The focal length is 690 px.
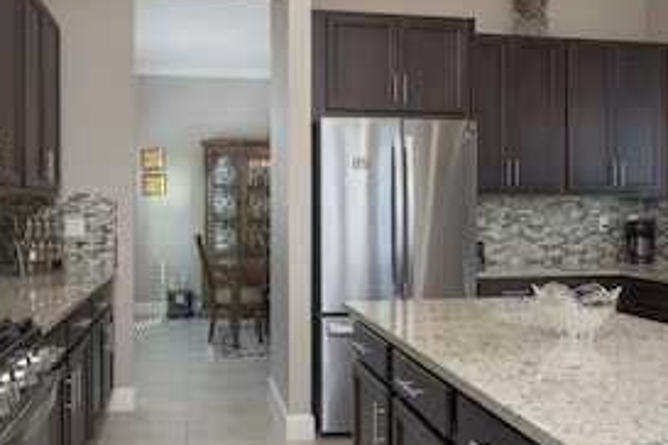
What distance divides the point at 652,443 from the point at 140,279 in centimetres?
724

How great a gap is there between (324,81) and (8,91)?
168 centimetres

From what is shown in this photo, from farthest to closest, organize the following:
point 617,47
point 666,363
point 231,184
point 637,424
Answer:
point 231,184 > point 617,47 > point 666,363 > point 637,424

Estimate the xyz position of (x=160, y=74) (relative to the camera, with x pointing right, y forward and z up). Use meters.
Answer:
(-1.99, 7.90, 1.70)

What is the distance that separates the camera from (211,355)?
18.7 ft

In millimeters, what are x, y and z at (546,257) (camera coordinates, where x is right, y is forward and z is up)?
(1491, 4888, -247)

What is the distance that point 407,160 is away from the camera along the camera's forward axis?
12.3 feet

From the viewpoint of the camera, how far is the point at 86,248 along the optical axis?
4064 mm

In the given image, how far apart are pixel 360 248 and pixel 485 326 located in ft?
5.26

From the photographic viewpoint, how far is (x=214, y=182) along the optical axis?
7.70 m

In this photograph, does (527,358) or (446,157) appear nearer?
(527,358)

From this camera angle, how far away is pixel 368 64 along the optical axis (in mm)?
3978

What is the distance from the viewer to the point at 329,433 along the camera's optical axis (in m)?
3.74

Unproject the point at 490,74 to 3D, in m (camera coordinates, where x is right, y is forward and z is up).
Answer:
(1.00, 4.44, 0.95)

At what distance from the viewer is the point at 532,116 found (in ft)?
14.7

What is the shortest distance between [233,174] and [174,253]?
1.16 metres

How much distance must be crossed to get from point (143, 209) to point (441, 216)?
489cm

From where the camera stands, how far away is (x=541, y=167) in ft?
14.8

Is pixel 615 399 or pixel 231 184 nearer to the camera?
pixel 615 399

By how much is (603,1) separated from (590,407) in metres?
4.30

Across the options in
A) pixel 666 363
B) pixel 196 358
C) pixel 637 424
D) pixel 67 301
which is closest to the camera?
pixel 637 424

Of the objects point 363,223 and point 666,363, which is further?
point 363,223

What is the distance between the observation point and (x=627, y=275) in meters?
4.29
